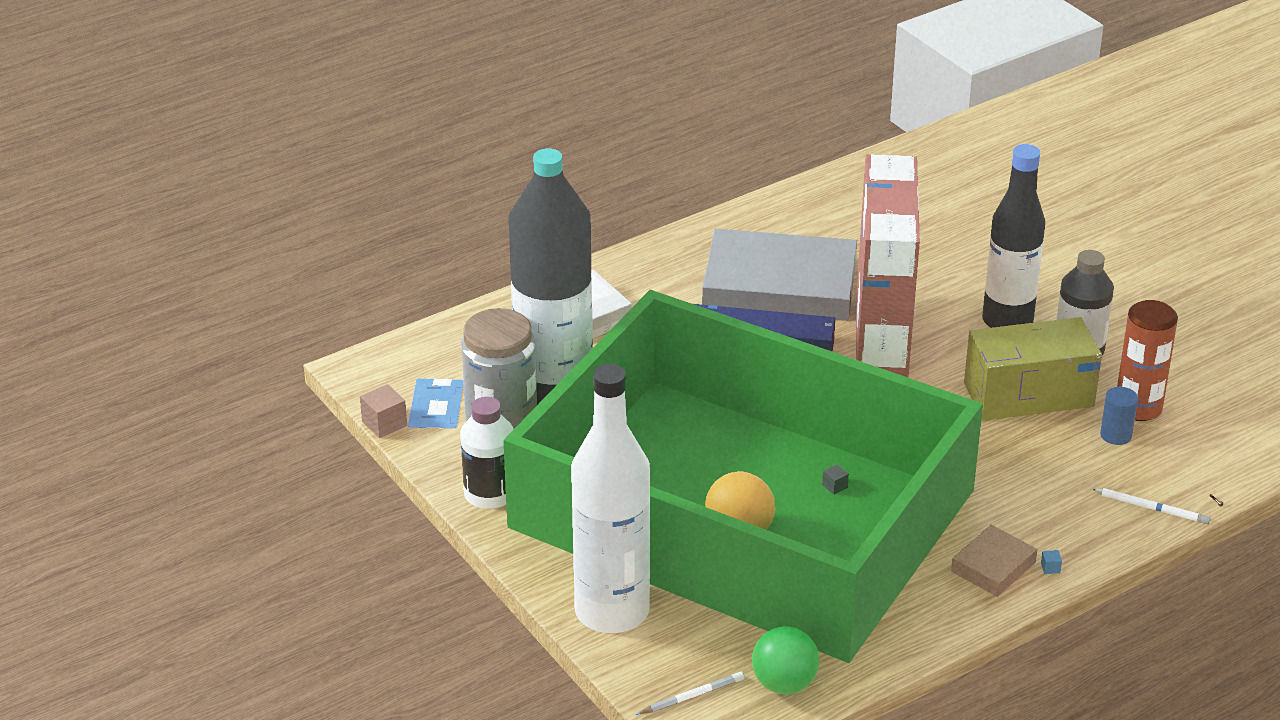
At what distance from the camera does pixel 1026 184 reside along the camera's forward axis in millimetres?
2753

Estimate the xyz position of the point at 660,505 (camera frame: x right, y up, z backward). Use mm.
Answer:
(20, -145, -2456)

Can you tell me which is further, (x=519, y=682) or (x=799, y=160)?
(x=799, y=160)

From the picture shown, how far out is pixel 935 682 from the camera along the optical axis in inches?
96.23

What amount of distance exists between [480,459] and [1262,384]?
2.939 feet

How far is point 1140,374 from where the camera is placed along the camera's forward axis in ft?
8.832

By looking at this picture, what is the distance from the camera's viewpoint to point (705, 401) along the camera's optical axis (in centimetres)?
275.9

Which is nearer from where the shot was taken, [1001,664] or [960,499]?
[960,499]

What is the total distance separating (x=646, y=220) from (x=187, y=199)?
81.4cm

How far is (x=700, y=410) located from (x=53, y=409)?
5.016 ft

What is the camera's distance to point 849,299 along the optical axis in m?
2.861

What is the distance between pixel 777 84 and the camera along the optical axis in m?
4.671

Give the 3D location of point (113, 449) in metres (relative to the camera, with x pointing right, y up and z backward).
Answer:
(-0.816, -0.139, -3.830)

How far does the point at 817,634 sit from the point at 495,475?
392 millimetres

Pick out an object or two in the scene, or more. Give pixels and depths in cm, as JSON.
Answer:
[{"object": "cube", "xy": [383, 411], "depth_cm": 269.6}]

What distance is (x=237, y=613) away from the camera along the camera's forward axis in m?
3.542

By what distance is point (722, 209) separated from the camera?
3.062 meters

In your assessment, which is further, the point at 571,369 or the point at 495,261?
the point at 495,261
